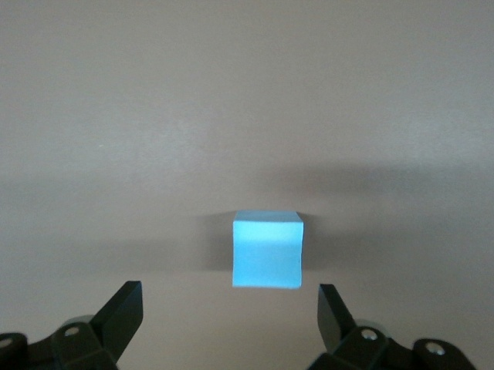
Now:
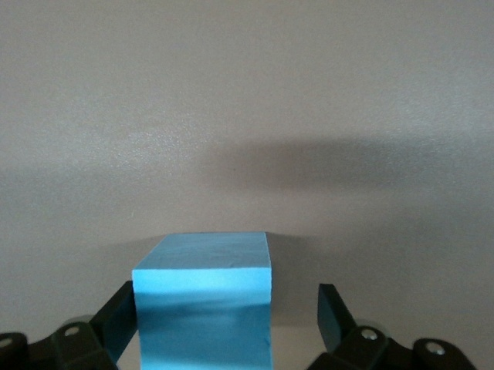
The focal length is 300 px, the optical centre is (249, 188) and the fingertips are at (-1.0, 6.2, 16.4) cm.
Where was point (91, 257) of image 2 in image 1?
[189, 222]
